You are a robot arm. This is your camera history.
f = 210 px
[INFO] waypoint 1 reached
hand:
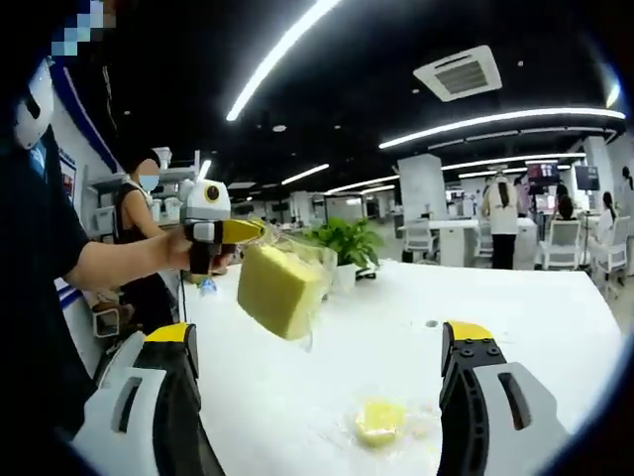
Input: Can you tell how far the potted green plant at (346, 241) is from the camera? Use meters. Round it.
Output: 0.8 m
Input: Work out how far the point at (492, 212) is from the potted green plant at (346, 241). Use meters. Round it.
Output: 2.2 m
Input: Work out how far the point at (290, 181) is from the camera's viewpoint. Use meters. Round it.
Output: 5.6 m
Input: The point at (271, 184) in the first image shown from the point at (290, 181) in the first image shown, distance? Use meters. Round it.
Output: 0.5 m
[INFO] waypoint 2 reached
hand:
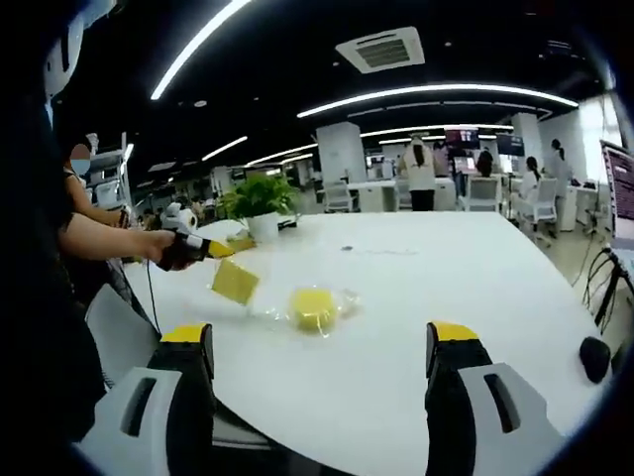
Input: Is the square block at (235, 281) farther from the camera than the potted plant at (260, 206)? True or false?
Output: False
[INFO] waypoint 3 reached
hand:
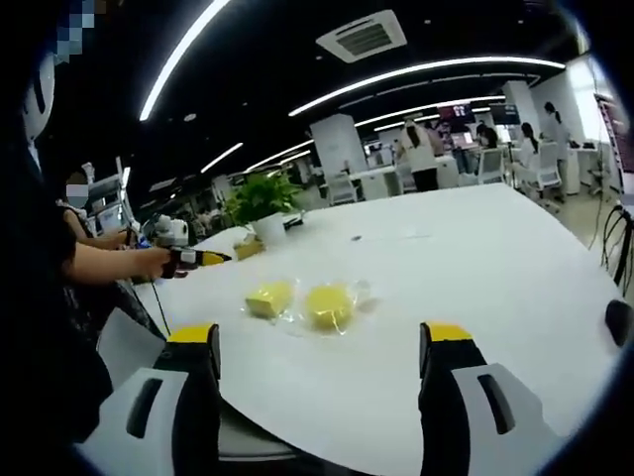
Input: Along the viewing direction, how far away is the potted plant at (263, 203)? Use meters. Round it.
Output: 0.9 m
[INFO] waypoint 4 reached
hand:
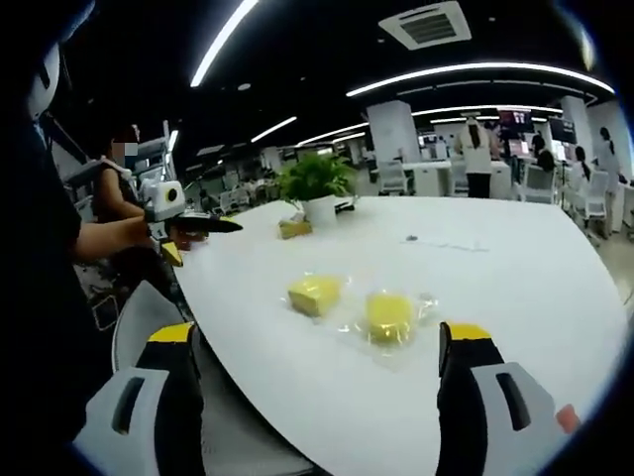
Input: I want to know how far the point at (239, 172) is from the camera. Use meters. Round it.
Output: 5.3 m
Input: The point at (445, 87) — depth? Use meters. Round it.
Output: 3.5 m
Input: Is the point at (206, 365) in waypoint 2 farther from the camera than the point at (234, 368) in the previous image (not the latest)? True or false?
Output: False
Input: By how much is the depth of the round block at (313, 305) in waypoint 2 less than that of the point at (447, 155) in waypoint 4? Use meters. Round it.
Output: 4.0 m
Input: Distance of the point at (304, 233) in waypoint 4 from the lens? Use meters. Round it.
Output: 0.9 m
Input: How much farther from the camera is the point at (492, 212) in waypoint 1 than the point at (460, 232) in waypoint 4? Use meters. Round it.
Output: 1.3 m
